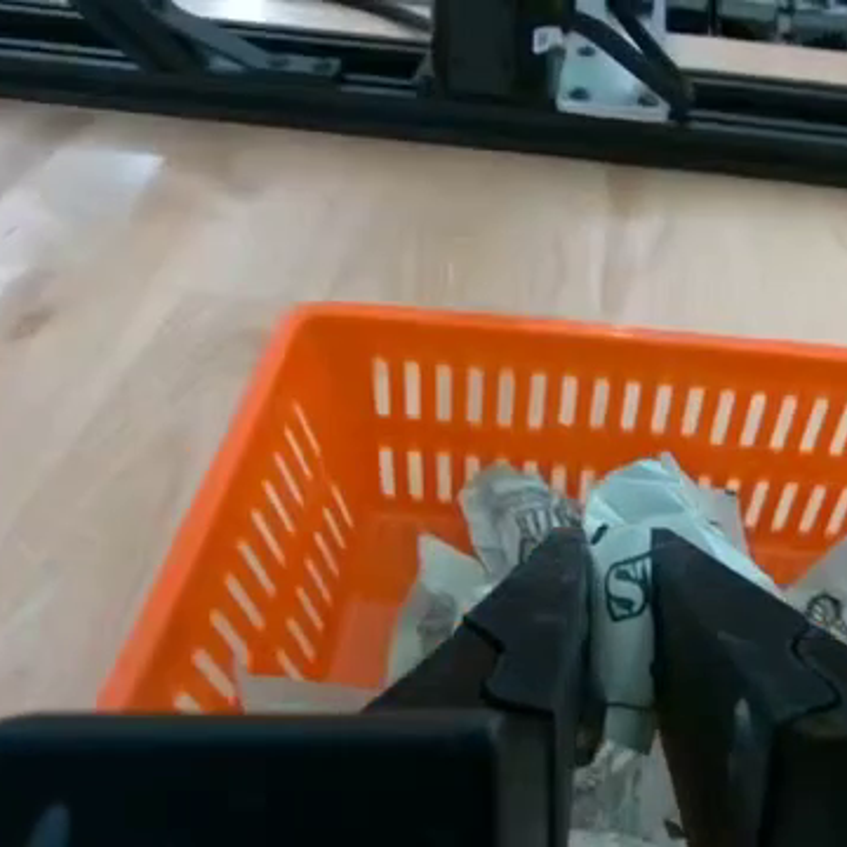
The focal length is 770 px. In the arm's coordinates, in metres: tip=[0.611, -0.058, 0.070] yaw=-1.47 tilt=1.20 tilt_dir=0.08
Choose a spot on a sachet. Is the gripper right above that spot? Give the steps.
Sachet: at (629, 565)
Spot straight below the gripper: (609, 557)
Error right in the image ≈ 0.001 m
Error up in the image ≈ -0.007 m
Image right, in the arm's axes = (cos(yaw), sin(yaw)) = (cos(-1.47), sin(-1.47)) = (0.101, -0.995)
Image up, in the arm's axes = (-sin(yaw), cos(yaw)) = (0.995, 0.101)
Move = error right × image right + error up × image up = 0.001 × (0.101, -0.995) + (-0.007) × (0.995, 0.101) = (-0.007, -0.002) m
New position = tip + move = (0.611, -0.058) + (-0.007, -0.002) = (0.604, -0.060) m
Length of the move = √((-0.007)² + (-0.002)²) = 0.007 m
Lined up (within 0.02 m)? 0.007 < 0.02, so yes
